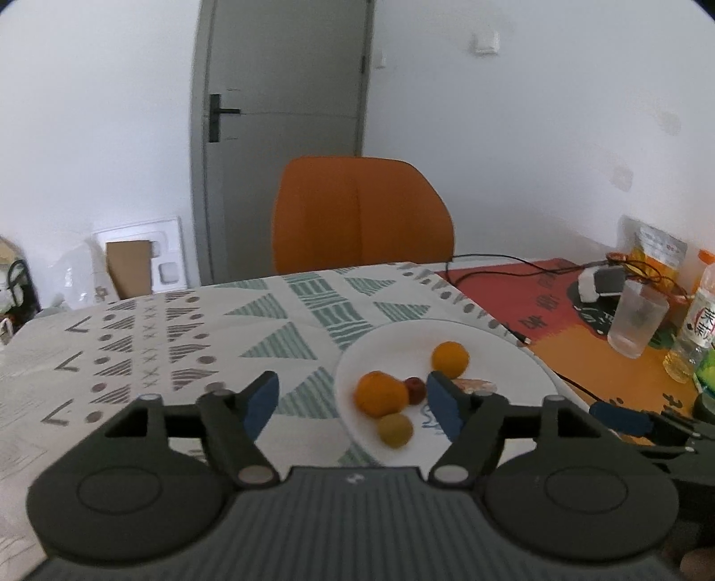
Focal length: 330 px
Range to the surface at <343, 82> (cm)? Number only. 144.8
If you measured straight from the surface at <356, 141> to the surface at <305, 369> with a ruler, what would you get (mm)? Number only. 1602
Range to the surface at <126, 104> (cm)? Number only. 104.4
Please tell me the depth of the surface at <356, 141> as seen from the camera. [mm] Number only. 1639
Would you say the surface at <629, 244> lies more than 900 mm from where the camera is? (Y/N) N
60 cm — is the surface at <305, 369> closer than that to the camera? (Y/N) Y
